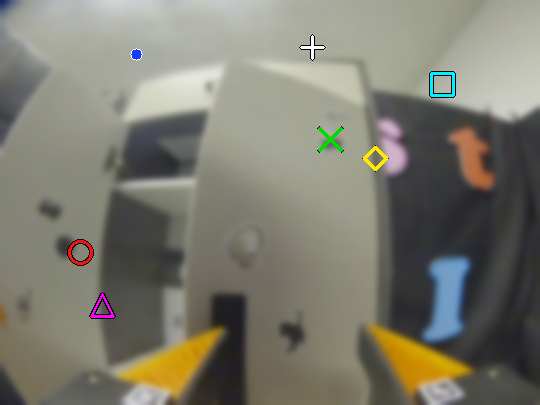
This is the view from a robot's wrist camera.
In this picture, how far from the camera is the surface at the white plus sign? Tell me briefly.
Looks like 172.0 cm.
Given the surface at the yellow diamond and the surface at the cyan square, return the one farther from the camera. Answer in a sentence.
The surface at the cyan square is the farther one.
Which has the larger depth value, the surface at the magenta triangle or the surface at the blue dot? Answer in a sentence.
That would be the surface at the blue dot.
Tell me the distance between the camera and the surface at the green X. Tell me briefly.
Roughly 34.6 cm from the viewpoint.
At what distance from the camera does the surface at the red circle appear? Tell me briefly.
35.8 cm from the camera.
